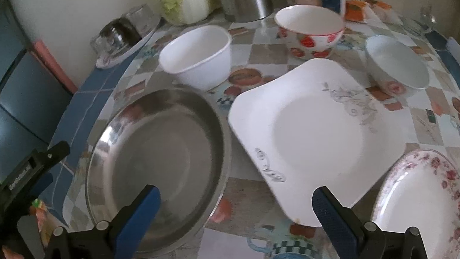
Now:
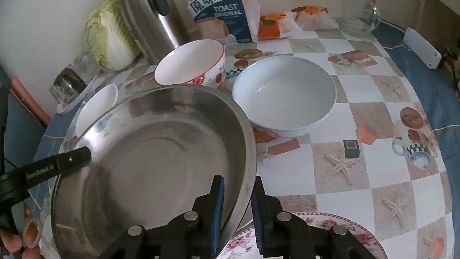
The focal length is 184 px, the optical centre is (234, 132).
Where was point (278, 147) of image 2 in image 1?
[390, 105]
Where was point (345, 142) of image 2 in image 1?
[427, 110]
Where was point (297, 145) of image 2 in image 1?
[401, 107]
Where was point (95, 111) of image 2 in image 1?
[179, 53]
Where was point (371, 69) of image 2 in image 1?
[430, 64]
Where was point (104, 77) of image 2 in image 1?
[165, 31]
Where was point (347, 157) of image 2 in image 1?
[429, 122]
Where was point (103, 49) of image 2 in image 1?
out of view
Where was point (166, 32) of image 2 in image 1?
out of view
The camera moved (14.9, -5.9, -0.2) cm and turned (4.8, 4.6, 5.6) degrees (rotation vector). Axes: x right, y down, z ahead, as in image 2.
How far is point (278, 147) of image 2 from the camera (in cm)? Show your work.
Match in image 1: (390, 105)
Lens distortion: too large to triangulate
Estimated depth ≈ 21.0 cm
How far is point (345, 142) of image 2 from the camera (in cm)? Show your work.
Match in image 1: (427, 110)
Lens distortion: too large to triangulate
Estimated depth ≈ 19.2 cm
